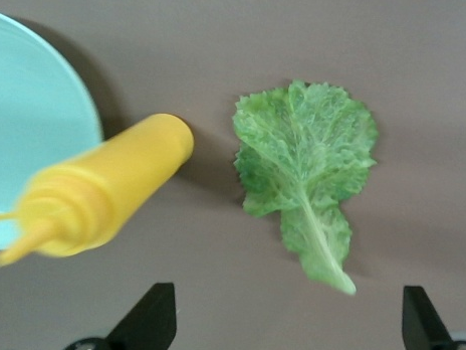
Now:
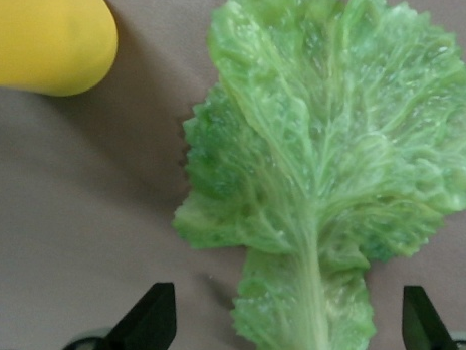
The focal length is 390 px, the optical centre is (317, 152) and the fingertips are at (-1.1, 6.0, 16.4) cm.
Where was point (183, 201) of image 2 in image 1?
[244, 198]
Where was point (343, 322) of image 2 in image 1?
[333, 232]
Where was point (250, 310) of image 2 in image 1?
[289, 237]
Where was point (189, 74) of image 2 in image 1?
[229, 140]
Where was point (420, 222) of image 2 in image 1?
[357, 175]
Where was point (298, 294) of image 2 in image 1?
[308, 225]
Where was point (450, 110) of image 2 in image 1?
[352, 121]
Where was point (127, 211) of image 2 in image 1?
[220, 210]
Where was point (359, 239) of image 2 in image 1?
[330, 192]
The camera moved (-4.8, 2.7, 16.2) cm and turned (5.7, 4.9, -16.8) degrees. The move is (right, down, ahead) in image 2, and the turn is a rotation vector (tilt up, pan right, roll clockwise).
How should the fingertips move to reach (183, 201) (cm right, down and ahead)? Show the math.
In image 1: (244, 198)
Lens distortion: small, but there's too little parallax to triangulate reliably
Estimated depth ≈ 15.5 cm
Right of the camera = (x − centre x) × depth ÷ focal length = (183 − 317) × 15.5 ÷ 390 = -5.3 cm
Down from the camera = (y − centre y) × depth ÷ focal length = (201 − 152) × 15.5 ÷ 390 = 1.9 cm
From the fingertips = (right, down, depth) − fingertips = (-5.3, 1.9, 15.5) − (-1.1, 6.0, 16.4) = (-4.2, -4.1, -0.9) cm
Between the fingers? no
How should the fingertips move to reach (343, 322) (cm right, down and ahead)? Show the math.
In image 1: (333, 232)
Lens distortion: small
Without the rotation = (333, 232) rotated by (-5.7, -4.9, 16.8) degrees = (270, 269)
Disparity in x = 270 − 343 = -73 px
Pixels from centre = 270 − 317 = -47 px
Depth = (focal length × move right − pixels from centre × move ahead) ÷ disparity = (390 × (-4.8) − (-47) × 16.2) ÷ (-73) = (-1872 − (-761.4)) ÷ (-73) = -1110.6 ÷ (-73) = 15.2 cm
Right of the camera = (x − centre x) × depth ÷ focal length = (343 − 317) × 15.2 ÷ 390 = 1.0 cm
Down from the camera = (y − centre y) × depth ÷ focal length = (322 − 152) × 15.2 ÷ 390 = 6.6 cm
From the fingertips = (right, down, depth) − fingertips = (1.0, 6.6, 15.2) − (-1.1, 6.0, 16.4) = (2.1, 0.6, -1.2) cm
Between the fingers? maybe
